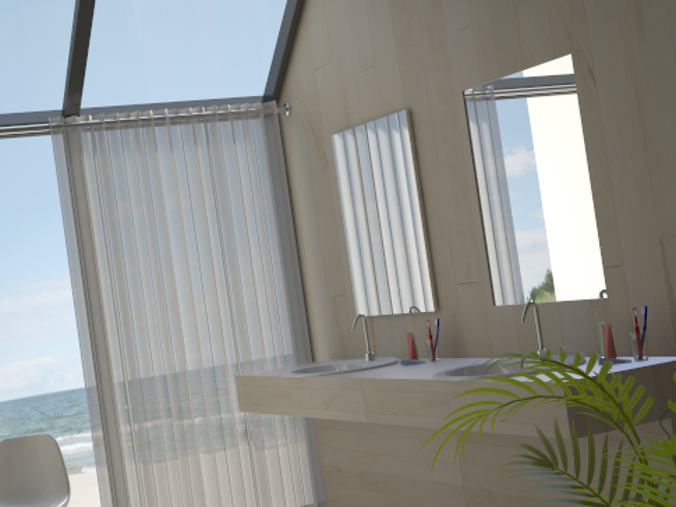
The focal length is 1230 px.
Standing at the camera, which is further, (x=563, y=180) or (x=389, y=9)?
(x=389, y=9)

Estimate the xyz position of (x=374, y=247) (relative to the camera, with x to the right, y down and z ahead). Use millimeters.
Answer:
(161, -29, 5674)

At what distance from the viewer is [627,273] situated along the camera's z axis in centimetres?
432

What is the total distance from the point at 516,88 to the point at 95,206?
6.94 feet

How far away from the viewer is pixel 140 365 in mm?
5822

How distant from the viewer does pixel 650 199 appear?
4.19 m

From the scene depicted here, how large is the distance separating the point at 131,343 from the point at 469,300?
1.65 meters

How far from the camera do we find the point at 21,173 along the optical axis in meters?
15.7

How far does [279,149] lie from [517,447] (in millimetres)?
2175

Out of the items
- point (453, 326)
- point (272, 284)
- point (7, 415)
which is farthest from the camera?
point (7, 415)

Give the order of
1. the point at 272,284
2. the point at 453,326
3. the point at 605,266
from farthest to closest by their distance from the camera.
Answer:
the point at 272,284
the point at 453,326
the point at 605,266

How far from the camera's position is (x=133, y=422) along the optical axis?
19.0 feet

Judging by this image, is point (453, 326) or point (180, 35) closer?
point (453, 326)

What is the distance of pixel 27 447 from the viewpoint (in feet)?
17.4

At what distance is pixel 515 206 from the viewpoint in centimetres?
481

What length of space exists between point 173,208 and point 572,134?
2189mm

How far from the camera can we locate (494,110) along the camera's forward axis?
4.85m

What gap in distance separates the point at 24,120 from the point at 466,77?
212 cm

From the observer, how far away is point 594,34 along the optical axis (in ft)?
14.2

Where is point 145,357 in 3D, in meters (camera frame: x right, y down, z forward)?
(-0.91, 0.49, 5.81)

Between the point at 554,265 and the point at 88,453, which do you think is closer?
the point at 554,265

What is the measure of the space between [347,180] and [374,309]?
2.03ft

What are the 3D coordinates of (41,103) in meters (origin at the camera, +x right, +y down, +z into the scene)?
(-3.86, -1.96, 15.78)
